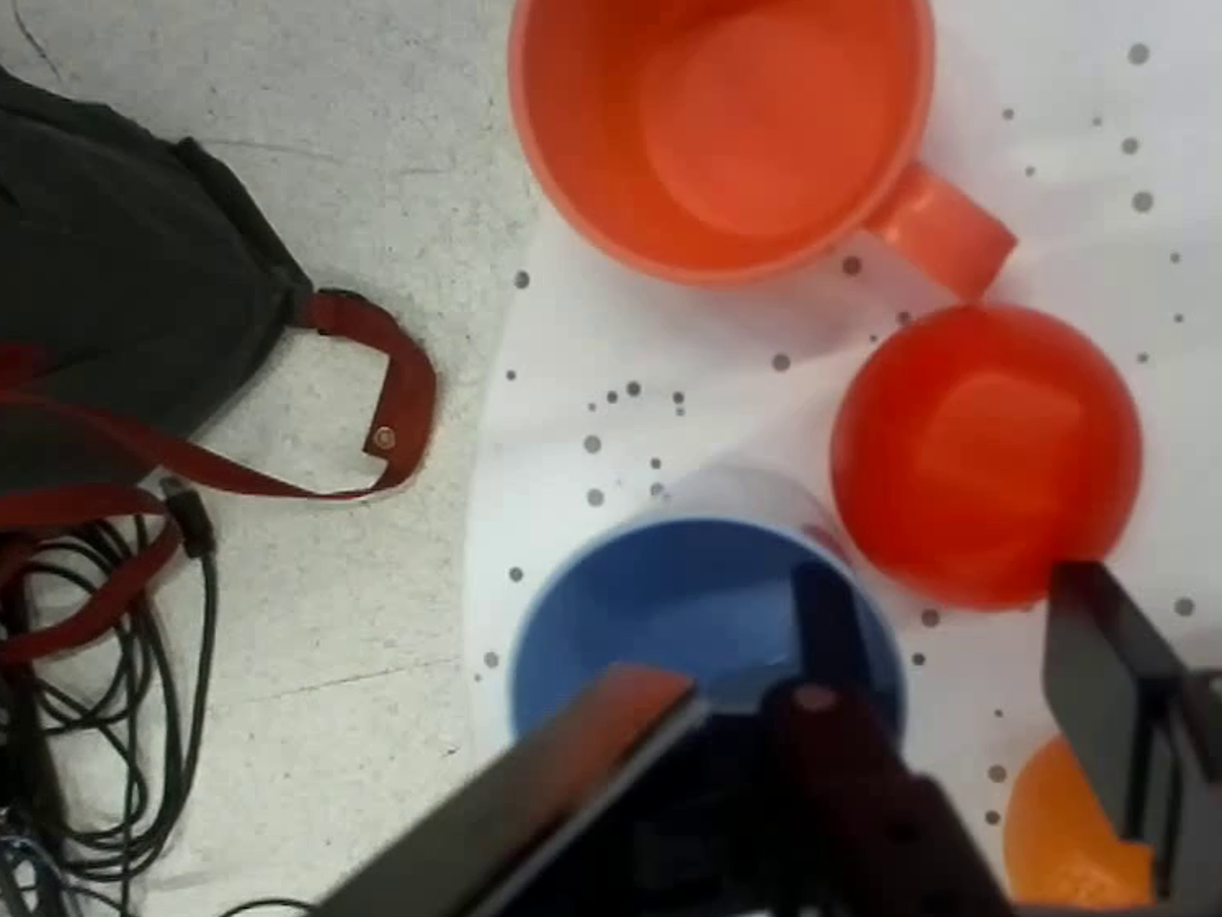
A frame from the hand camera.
### If you average the pixel positions of the red ball and the red-orange mug, is the result to the right or left of the red ball?
left

### Would 'it's to the right of the orange at pixel column 1057, row 836' be a correct hint for locating the red-orange mug in this photo?
no

### If this photo were flipped upside down, would the red-orange mug appear above the orange at pixel column 1057, row 836?
no

### If this photo were flipped top to bottom, which half would the orange at pixel column 1057, row 836 appear in, right or left?
right

